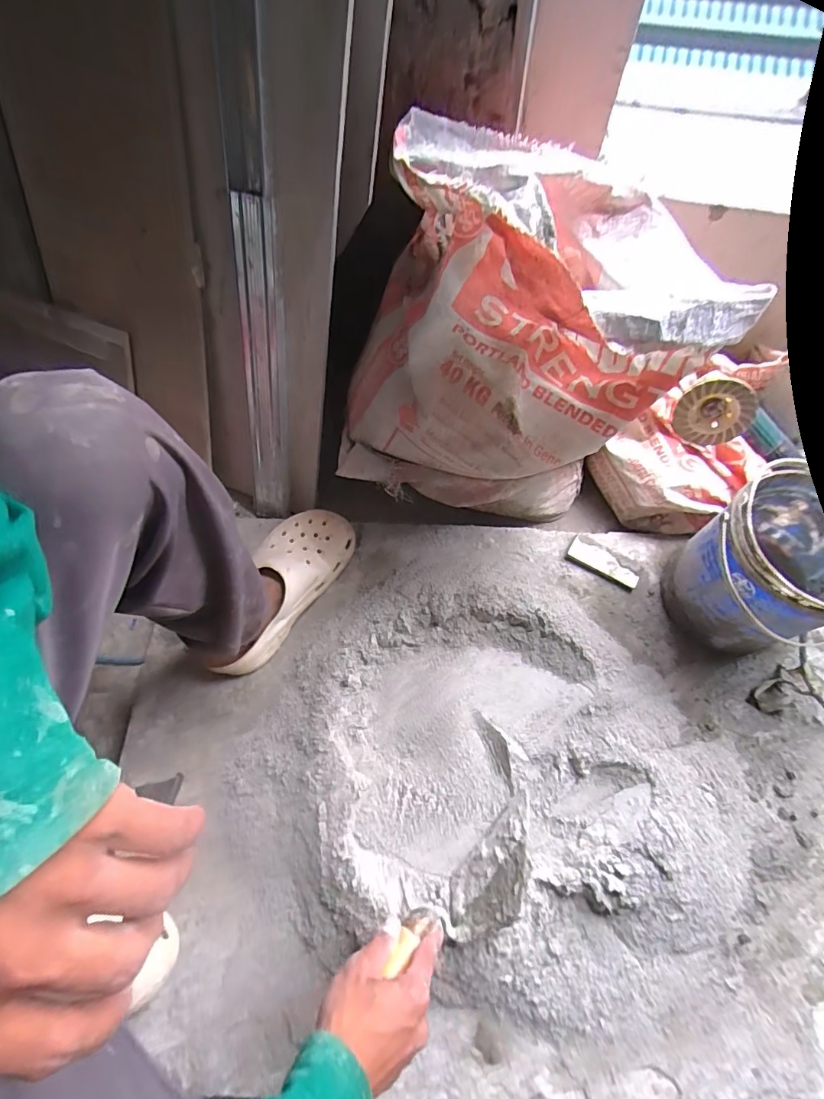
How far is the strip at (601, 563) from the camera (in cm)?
71.6
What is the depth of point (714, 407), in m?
0.668
